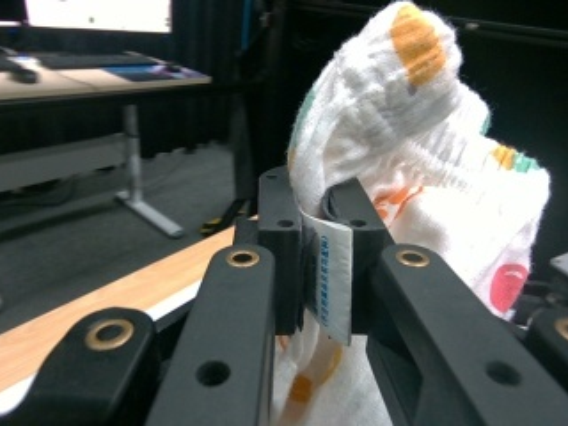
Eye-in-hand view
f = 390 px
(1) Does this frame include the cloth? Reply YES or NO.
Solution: YES
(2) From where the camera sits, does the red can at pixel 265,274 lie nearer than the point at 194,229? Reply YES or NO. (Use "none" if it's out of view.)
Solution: none
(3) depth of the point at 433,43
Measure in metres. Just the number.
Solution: 0.098
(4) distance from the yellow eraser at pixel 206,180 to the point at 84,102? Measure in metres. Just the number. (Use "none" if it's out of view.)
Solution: none
